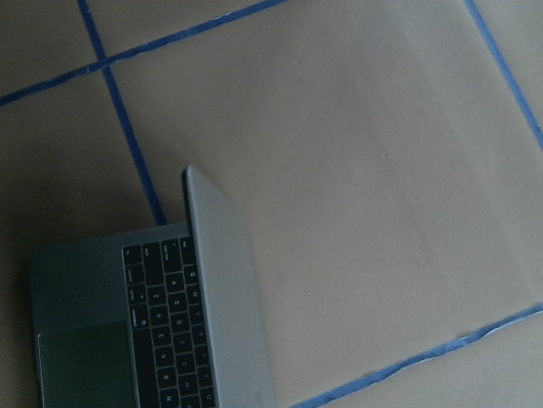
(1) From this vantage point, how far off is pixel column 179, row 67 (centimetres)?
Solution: Approx. 43 cm
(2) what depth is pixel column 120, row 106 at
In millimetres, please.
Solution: Approx. 419 mm
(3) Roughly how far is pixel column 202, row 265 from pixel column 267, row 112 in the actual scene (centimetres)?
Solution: Approx. 27 cm
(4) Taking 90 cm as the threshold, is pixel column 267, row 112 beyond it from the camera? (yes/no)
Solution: No
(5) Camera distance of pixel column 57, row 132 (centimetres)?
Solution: Approx. 42 cm
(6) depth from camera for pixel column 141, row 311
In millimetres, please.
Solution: Approx. 378 mm
